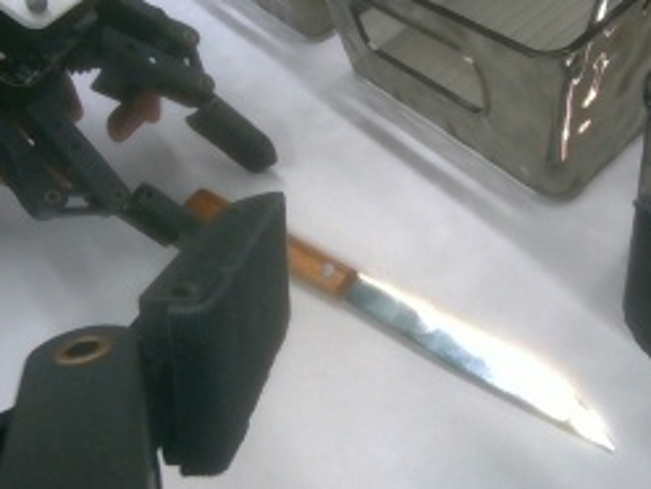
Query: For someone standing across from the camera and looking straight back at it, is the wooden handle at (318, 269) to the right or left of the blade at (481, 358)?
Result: Right
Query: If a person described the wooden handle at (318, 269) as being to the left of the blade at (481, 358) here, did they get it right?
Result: Yes
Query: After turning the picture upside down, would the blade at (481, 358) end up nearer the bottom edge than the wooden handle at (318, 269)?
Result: No
